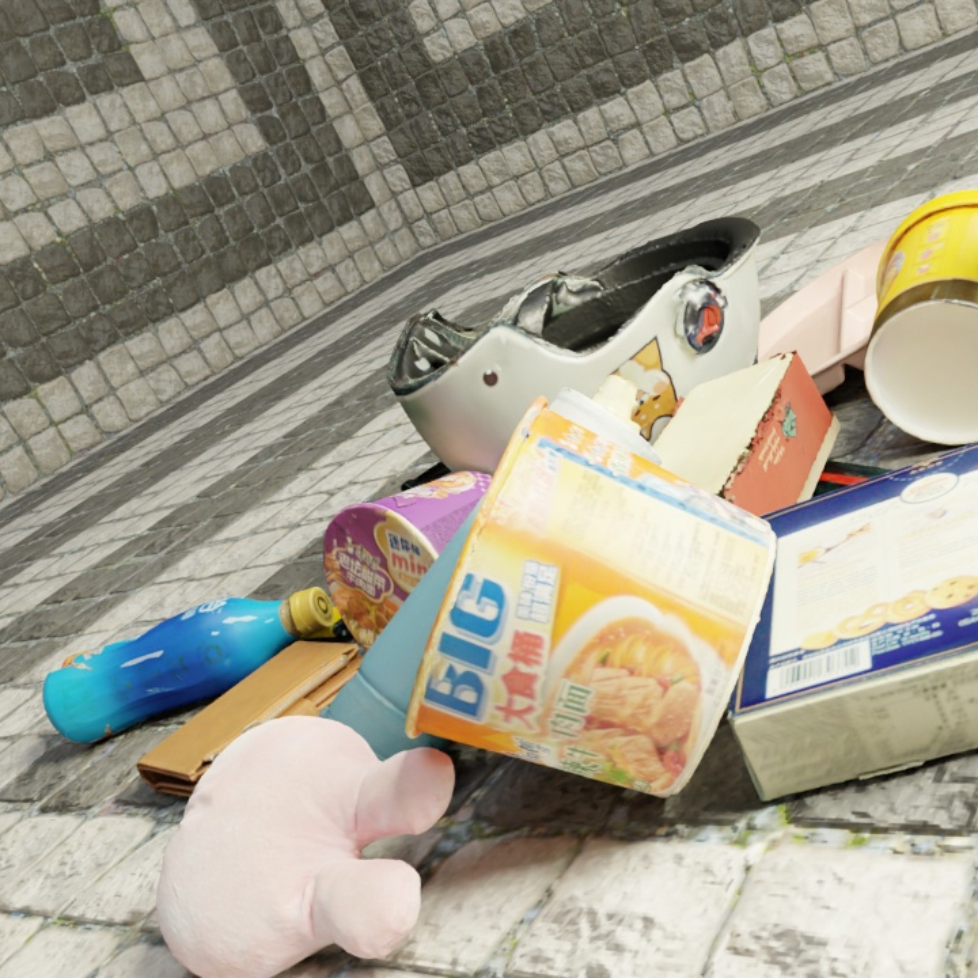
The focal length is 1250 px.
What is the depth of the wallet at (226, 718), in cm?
76.7
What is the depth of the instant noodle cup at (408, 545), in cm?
77.6
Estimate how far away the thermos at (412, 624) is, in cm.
62.3
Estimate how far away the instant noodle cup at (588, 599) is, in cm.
51.5
